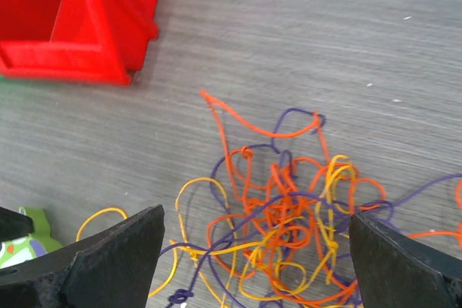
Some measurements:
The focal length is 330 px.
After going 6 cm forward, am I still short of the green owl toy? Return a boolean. False
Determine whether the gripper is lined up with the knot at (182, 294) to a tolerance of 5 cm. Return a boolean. False
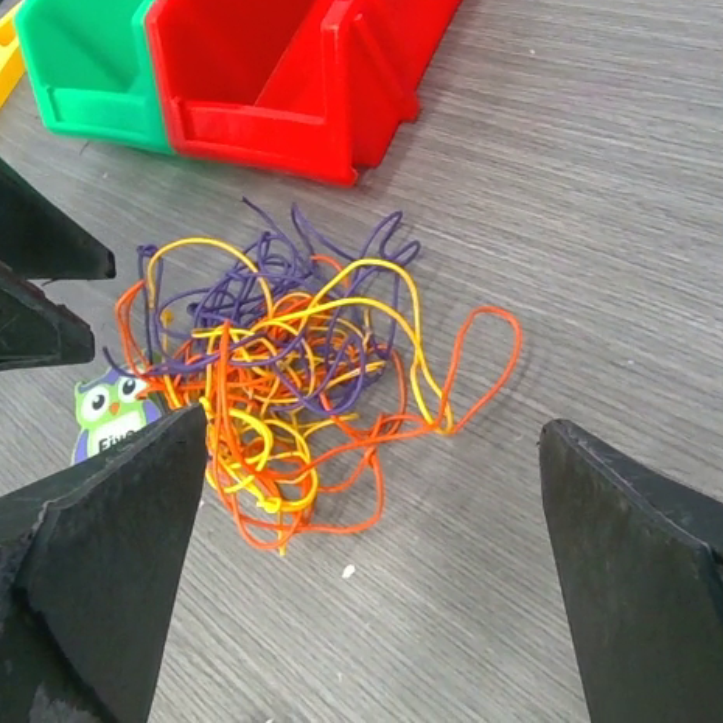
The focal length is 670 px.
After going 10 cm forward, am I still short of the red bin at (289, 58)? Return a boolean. True
